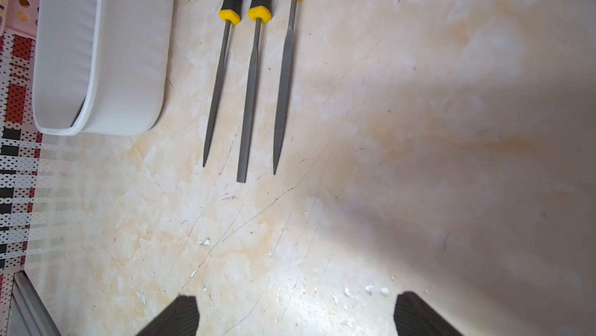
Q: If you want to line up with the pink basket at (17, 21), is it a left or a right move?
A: From what I can see, left.
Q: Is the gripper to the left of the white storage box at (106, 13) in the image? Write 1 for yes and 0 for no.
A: 0
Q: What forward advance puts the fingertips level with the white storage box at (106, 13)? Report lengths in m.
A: About 0.153 m along the axis.
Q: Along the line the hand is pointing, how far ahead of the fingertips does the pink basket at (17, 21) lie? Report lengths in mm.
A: Approx. 261 mm.
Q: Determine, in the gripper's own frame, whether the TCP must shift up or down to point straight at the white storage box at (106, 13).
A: You'd move up.
